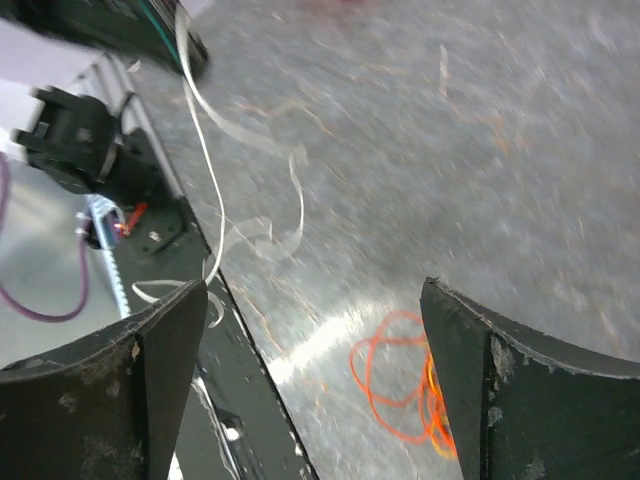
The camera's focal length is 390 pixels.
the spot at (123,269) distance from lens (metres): 0.46
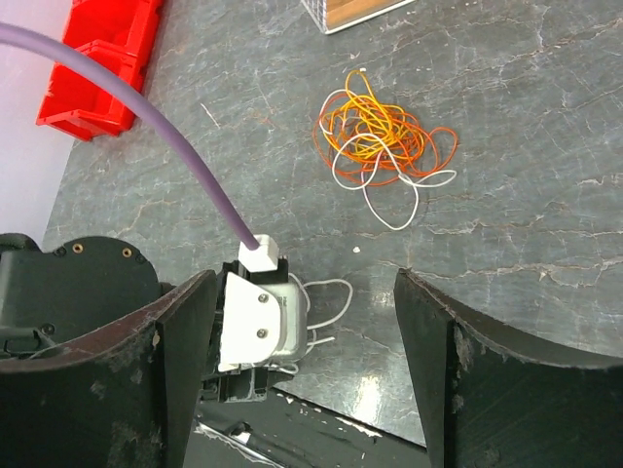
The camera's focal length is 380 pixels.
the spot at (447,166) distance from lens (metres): 0.34
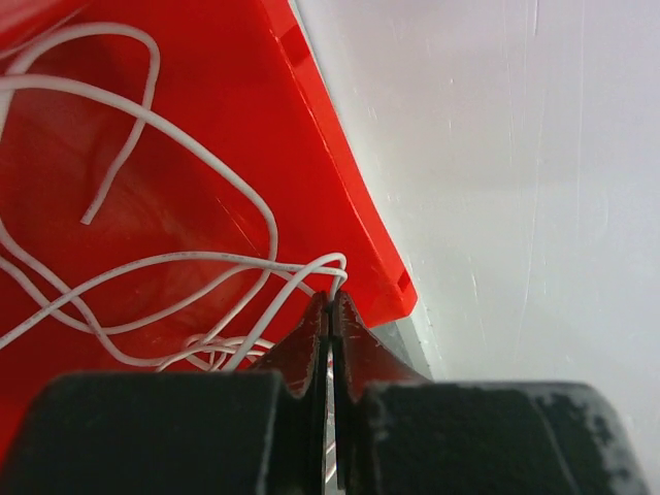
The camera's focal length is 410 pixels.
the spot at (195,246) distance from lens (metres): 0.16
